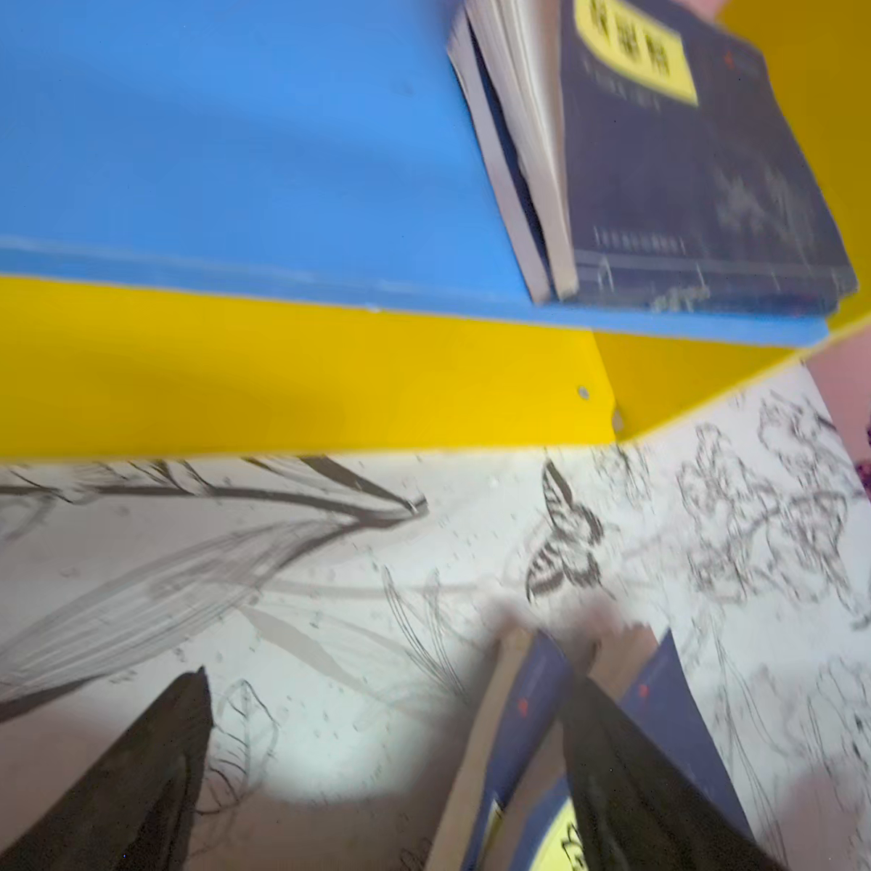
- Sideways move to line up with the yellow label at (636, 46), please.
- About 10.7 cm to the right, I think.
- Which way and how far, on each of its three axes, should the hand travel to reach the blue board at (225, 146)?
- Approximately 4.8 cm to the left, 9.2 cm up and 11.3 cm forward.
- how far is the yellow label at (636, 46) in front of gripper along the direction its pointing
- 18.2 cm ahead.
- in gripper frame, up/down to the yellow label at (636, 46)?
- Should be 12.8 cm up.
